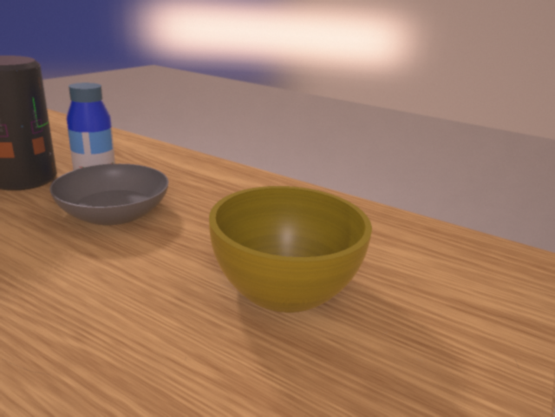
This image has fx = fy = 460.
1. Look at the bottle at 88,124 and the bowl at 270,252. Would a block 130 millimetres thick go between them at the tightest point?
Yes
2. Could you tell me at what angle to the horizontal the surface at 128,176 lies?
57 deg
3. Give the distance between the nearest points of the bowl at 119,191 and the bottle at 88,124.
4 millimetres
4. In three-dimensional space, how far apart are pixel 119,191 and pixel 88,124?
71 millimetres
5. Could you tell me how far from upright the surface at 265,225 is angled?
23 deg
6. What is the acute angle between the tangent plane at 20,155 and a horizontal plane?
90 deg
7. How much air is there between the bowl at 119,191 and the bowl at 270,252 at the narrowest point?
87 millimetres
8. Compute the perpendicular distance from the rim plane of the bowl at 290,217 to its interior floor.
52 millimetres
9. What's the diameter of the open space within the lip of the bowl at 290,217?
104 millimetres
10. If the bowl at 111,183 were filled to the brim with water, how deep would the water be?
23 millimetres
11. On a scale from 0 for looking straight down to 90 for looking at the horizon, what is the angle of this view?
64 deg
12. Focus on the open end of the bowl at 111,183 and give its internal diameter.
100 millimetres
